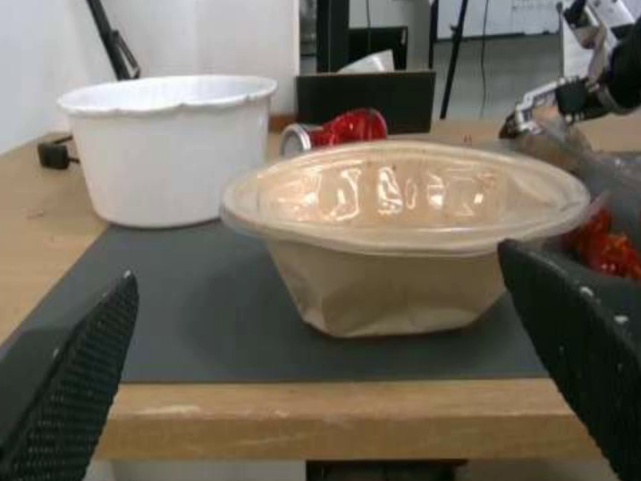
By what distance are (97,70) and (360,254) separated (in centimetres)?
74.2

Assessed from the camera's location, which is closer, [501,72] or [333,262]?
[333,262]

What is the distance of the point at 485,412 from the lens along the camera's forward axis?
22.6 centimetres

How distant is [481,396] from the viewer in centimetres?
23.5

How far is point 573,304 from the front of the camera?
0.094m

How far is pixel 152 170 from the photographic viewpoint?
38.1 centimetres

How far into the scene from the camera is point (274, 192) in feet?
0.966

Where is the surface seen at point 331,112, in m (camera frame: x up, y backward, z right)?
(0.158, -0.718, 0.016)

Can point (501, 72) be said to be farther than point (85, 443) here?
Yes

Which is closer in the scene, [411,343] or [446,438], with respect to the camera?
[446,438]

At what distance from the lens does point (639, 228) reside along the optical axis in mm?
382

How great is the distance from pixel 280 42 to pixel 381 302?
23.31 inches

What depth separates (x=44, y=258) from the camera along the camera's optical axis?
36.1 cm

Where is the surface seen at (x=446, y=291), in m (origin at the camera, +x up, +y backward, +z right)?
(-0.020, -0.244, 0.068)

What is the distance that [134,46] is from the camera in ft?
2.530

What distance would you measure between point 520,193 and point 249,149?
0.245m

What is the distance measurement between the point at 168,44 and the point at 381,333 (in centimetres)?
67.5

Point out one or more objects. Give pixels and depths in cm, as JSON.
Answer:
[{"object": "beige bowl", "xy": [386, 291], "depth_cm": 24.0}]
